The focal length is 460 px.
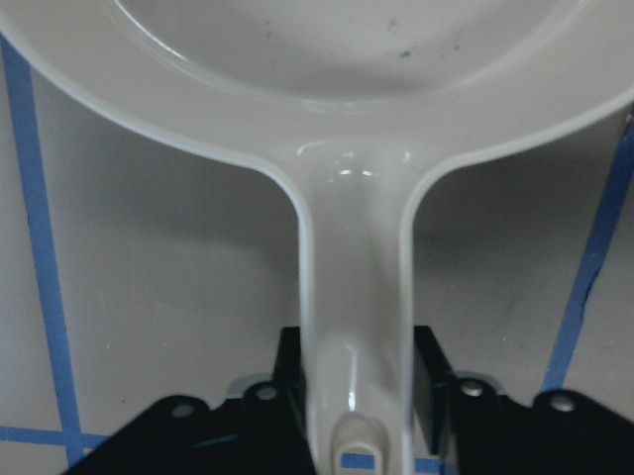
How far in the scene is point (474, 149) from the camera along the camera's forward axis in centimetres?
13.2

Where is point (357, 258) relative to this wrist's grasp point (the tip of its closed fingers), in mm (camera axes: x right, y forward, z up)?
(0, 0, 31)

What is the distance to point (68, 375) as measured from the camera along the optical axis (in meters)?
0.22

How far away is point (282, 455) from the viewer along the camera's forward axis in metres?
0.08

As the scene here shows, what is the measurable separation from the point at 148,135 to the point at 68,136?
77 mm

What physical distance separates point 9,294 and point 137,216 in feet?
0.24

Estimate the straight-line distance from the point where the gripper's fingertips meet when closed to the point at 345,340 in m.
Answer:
0.006

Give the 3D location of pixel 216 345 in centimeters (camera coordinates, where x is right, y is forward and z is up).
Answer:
(-5.1, 21.7, -5.1)

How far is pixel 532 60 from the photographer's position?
16.3cm

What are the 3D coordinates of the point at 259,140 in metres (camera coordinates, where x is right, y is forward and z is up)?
(-0.021, 0.145, 0.030)

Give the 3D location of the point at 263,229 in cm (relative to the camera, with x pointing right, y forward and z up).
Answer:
(-2.6, 19.6, 0.3)

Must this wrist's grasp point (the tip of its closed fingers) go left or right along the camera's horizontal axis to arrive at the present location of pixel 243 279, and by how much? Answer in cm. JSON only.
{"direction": "left", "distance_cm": 4.8}

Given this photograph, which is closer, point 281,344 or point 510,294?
point 281,344

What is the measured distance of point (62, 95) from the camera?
178 mm

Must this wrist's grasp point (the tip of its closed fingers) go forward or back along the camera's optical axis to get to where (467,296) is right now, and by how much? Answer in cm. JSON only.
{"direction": "forward", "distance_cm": 4.7}

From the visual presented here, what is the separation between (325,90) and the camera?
17.4cm

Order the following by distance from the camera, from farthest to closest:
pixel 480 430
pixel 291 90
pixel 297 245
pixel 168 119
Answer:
pixel 297 245 > pixel 291 90 > pixel 168 119 > pixel 480 430

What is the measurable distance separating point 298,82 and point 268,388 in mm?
112

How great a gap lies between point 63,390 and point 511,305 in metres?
0.22

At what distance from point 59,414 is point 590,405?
23.9 cm

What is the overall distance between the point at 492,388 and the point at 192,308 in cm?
14.2

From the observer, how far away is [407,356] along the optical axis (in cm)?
14.6

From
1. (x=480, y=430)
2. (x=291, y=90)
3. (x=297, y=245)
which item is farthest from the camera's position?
(x=297, y=245)

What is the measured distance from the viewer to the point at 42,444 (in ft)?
0.79

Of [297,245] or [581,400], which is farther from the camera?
[297,245]

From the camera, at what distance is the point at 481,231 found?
195 mm

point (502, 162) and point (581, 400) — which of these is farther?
point (502, 162)
